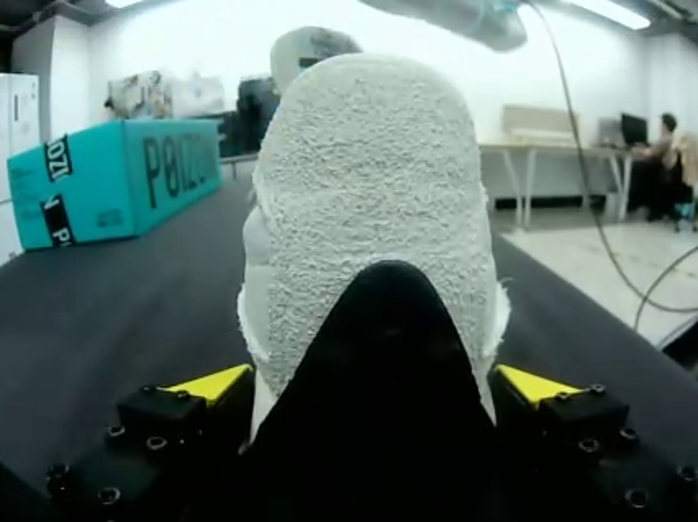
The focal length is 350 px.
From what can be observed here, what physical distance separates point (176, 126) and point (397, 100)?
55.4 centimetres

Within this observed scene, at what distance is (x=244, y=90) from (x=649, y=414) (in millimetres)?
2931

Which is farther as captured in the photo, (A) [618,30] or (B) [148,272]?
(A) [618,30]

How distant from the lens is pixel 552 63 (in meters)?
2.815

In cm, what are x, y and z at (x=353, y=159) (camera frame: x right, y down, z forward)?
(0.1, -2.7, 8.9)

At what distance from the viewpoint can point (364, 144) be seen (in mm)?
88

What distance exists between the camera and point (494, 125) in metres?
3.049

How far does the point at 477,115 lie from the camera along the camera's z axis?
9.864 feet

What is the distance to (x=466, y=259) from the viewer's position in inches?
3.51

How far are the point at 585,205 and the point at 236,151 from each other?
374.1 centimetres

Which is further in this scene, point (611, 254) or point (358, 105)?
point (611, 254)

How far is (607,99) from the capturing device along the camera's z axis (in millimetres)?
2948

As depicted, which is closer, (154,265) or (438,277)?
(438,277)

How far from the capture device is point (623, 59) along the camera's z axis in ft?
9.008

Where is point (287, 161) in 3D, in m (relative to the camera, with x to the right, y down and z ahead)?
(-0.017, -0.027, 0.091)

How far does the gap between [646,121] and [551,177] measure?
1862 mm

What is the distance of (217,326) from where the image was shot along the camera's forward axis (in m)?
0.197

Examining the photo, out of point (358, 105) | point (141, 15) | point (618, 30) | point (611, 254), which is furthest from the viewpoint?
point (618, 30)

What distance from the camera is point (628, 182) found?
109.80 inches

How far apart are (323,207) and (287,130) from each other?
25 millimetres

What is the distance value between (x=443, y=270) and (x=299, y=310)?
0.129 ft

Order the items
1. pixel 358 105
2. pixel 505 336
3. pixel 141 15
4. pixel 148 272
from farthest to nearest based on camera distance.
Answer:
pixel 141 15, pixel 148 272, pixel 505 336, pixel 358 105

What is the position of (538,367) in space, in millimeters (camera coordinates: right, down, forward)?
(88, 51, 140)
